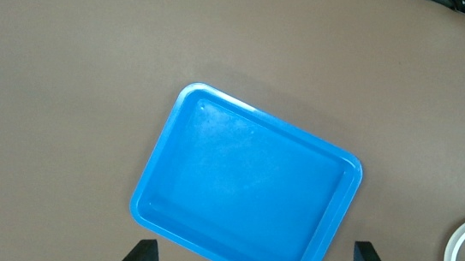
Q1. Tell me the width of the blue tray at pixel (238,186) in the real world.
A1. 0.332 m wide.

